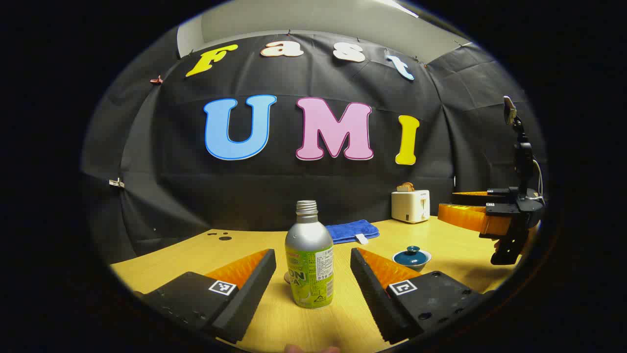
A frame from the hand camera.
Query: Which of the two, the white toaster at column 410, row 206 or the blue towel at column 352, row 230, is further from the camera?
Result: the white toaster
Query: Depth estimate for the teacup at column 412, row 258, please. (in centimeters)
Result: 22 centimetres
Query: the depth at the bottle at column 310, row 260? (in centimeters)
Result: 15 centimetres
